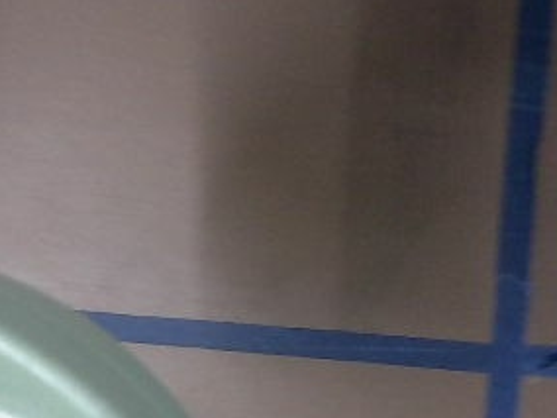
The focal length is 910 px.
real distance pixel 18,191 to pixel 128,128 - 4.3 centimeters
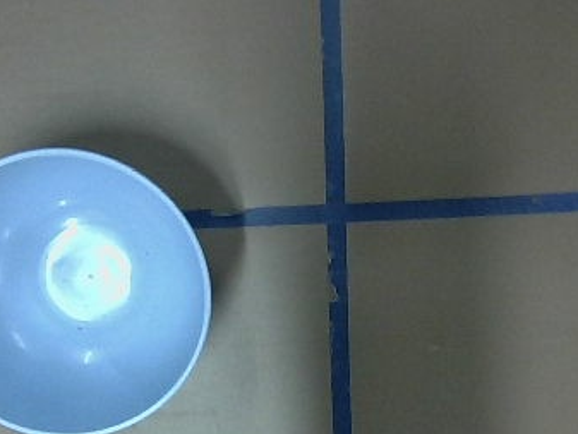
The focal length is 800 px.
real distance pixel 479,158 to pixel 529,309 - 8.3 centimeters
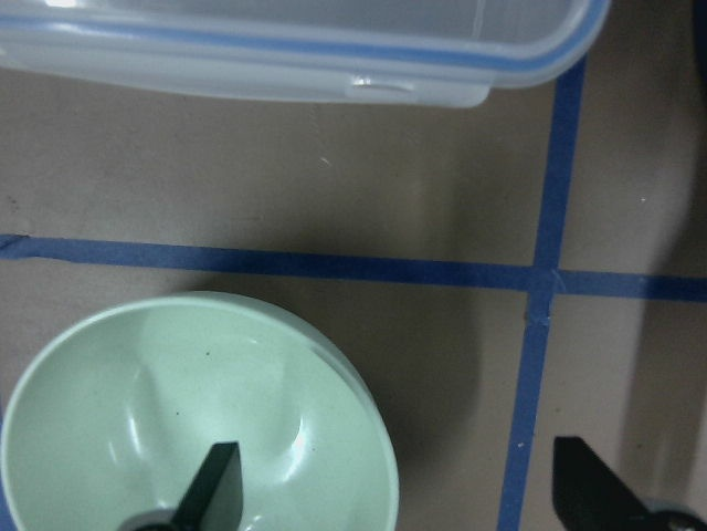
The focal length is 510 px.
real distance pixel 508,325 to pixel 113,278 - 16.5 centimeters
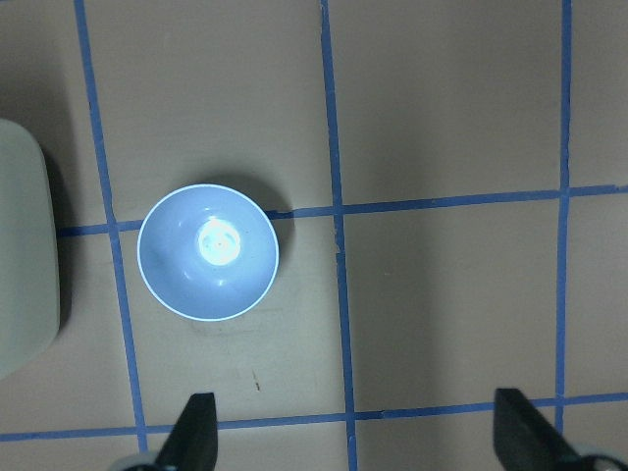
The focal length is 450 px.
real distance pixel 392,209 to pixel 361,187 - 4.1 centimeters
